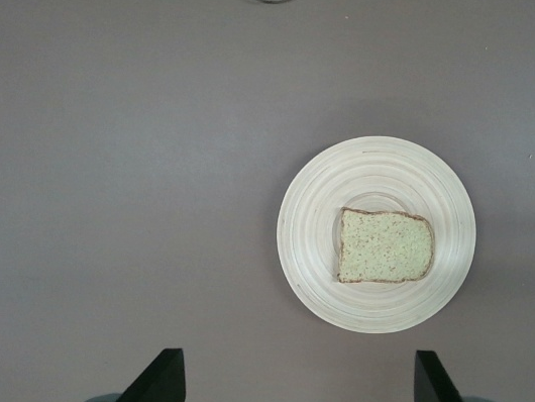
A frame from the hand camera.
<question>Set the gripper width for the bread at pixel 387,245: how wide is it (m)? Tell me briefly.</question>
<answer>The true width of the bread at pixel 387,245 is 0.143 meters.</answer>
